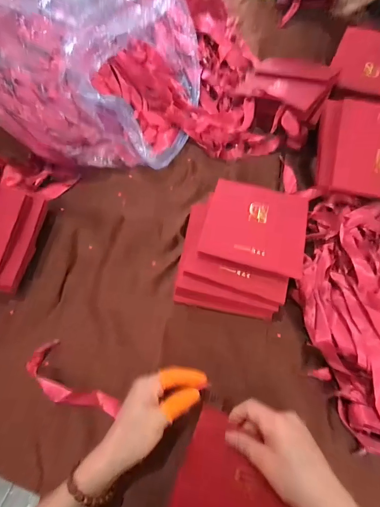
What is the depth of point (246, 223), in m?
0.437
